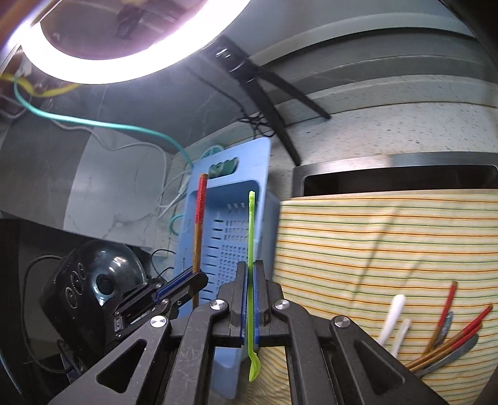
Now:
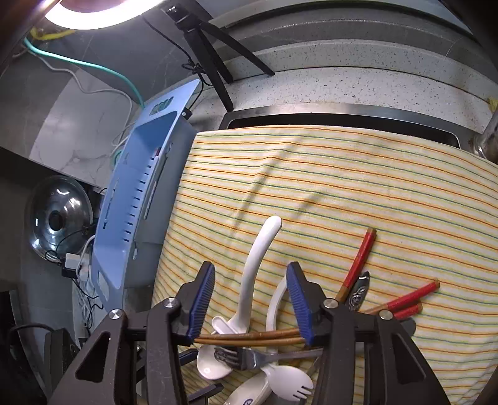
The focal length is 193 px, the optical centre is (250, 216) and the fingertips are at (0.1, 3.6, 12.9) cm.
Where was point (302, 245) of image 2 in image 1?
[410, 304]
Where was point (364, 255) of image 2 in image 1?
[450, 301]
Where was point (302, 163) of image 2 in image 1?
[402, 234]
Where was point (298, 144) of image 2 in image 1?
[396, 215]
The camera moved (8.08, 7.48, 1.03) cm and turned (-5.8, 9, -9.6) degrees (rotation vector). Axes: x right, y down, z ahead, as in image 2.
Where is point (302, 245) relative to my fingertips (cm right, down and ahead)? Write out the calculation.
Match in image 1: (410, 304)
Lens distortion: too large to triangulate
Estimated depth ≈ 15.0 cm
Right of the camera ≈ 4.2 cm
Down from the camera ≈ 2.4 cm
From the fingertips = (right, down, depth) - fingertips = (4.2, 2.4, 15.0) - (0.1, 3.6, 12.9) = (4.1, -1.2, 2.1) cm
Would the fingertips close on that exact spot? no
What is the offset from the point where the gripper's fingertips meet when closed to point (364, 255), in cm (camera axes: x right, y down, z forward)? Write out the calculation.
Match in image 1: (450, 301)
Lens distortion: too large to triangulate
Estimated depth ≈ 11.9 cm
Right of the camera ≈ 8.3 cm
Down from the camera ≈ 2.9 cm
From the fingertips = (right, down, depth) - fingertips = (8.3, 2.9, 11.9) - (0.1, 3.6, 12.9) = (8.2, -0.7, -1.0) cm
Would the fingertips close on that exact spot? no
